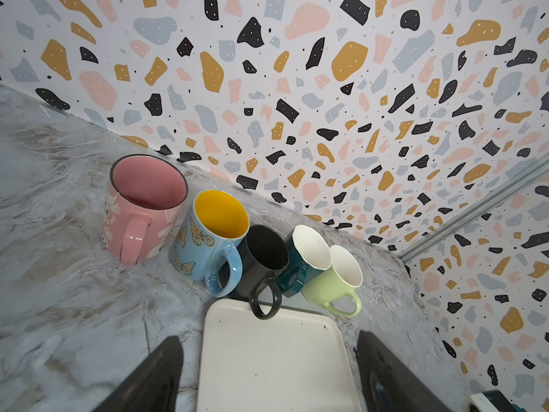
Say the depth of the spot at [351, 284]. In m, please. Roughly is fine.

0.43 m.

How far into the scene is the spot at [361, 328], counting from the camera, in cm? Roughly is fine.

50 cm.

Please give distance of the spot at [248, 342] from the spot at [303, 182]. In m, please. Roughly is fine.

0.39 m.

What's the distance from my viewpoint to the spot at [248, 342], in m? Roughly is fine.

0.34 m.

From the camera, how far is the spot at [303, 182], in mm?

625 mm.

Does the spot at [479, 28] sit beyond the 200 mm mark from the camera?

Yes.

